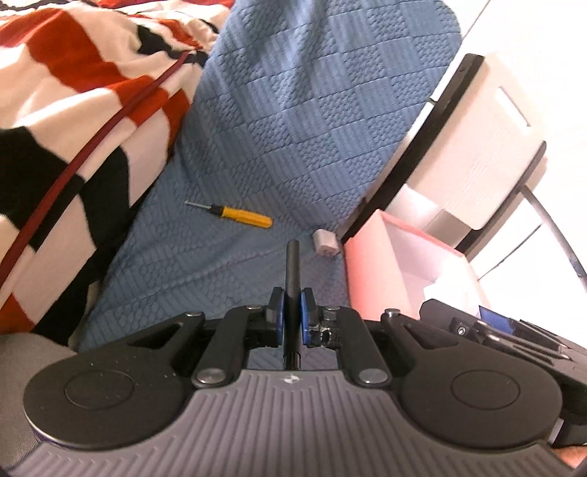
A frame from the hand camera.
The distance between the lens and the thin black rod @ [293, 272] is 14.8cm.
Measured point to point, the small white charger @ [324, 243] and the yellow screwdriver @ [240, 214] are 16.8cm apart.
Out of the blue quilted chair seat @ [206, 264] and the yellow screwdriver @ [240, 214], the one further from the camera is the yellow screwdriver.
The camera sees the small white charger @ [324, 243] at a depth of 51.9cm.
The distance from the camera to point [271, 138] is 43.7cm.
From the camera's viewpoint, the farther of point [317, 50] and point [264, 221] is point [264, 221].
